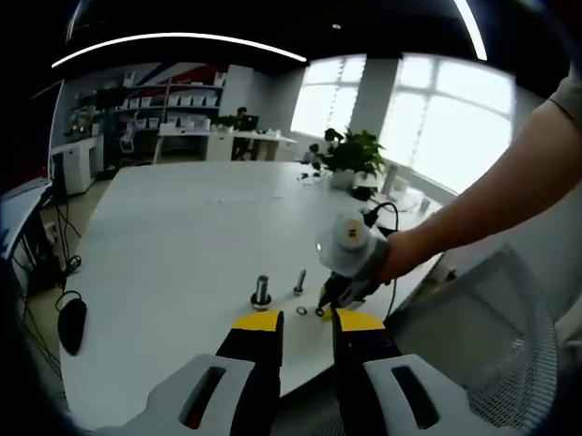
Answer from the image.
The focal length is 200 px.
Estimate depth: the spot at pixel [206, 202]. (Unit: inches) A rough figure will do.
25 in.
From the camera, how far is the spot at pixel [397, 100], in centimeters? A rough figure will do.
237 cm.
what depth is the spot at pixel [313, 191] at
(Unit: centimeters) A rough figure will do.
95 cm.
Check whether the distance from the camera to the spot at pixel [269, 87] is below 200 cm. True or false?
False.
